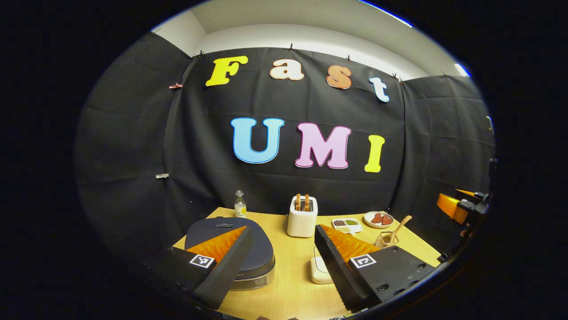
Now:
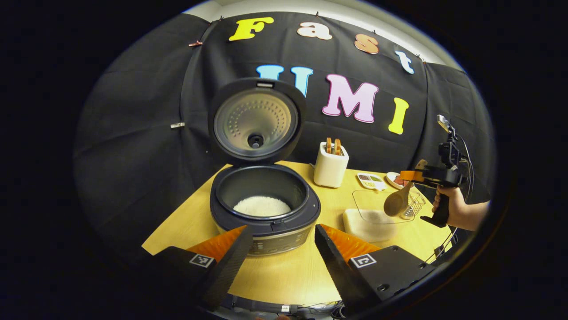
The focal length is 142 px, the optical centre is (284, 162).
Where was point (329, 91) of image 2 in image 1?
[301, 142]
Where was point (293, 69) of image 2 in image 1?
[265, 121]
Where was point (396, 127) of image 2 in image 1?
[373, 166]
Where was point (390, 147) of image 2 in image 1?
[367, 187]
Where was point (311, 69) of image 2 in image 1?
[282, 119]
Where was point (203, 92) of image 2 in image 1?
[185, 144]
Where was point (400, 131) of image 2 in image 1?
[377, 169]
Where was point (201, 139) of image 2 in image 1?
[184, 190]
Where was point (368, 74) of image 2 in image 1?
[341, 115]
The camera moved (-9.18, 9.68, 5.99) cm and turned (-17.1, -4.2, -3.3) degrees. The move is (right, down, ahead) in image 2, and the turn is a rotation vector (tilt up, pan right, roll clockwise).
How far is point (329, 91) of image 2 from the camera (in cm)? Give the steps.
Match in image 1: (301, 142)
Lens distortion: too large to triangulate
Depth ≈ 70.7 cm
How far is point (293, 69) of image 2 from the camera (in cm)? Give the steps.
Match in image 1: (265, 121)
Lens distortion: too large to triangulate
Depth ≈ 66.6 cm
